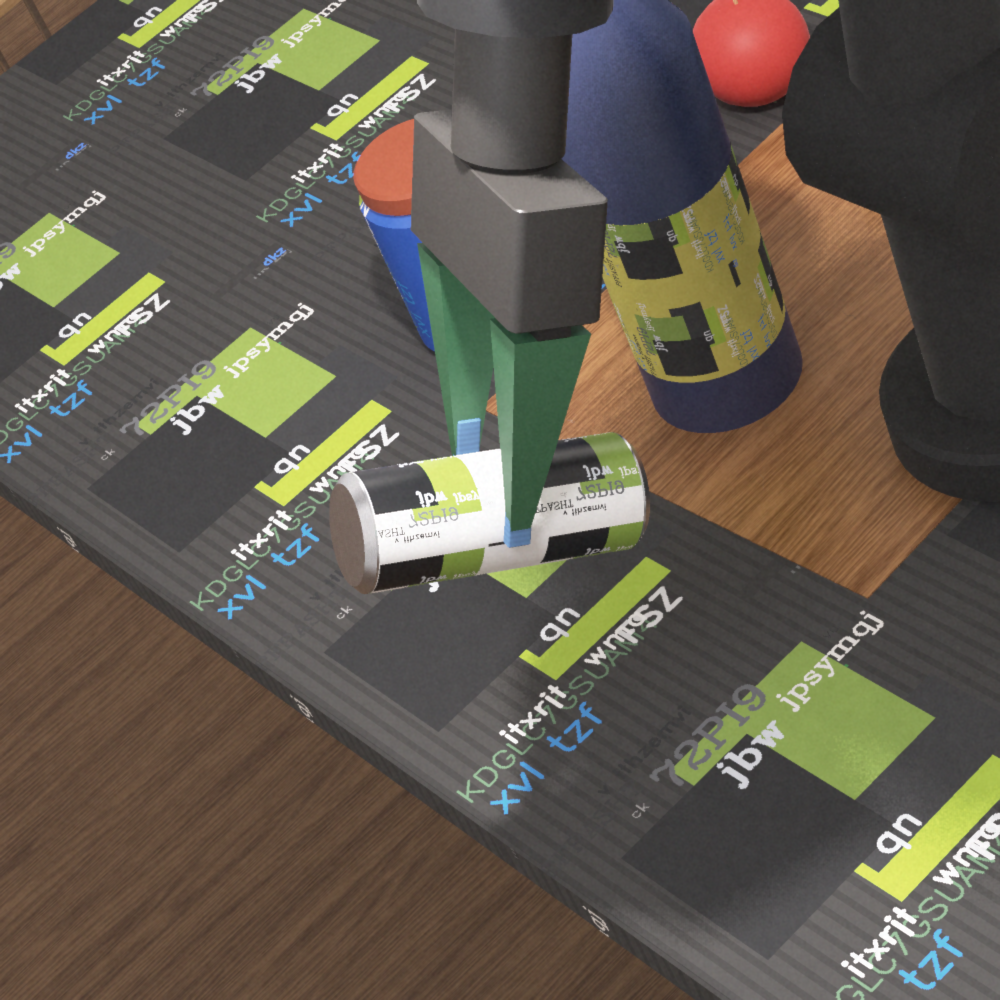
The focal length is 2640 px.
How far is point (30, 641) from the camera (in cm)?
288.5
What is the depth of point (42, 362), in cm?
171.0
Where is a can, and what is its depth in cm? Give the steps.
Location: (468, 514)
Endpoints: (331, 537), (647, 485)
Size in the image = √((647 - 331)² + (537 - 485)²) = 320 px
Actual size ≈ 14.0 cm
Depth = focal length · actual size / size in the image = 2640 · 14.0 / 320 = 115.5 cm
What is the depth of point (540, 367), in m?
1.074
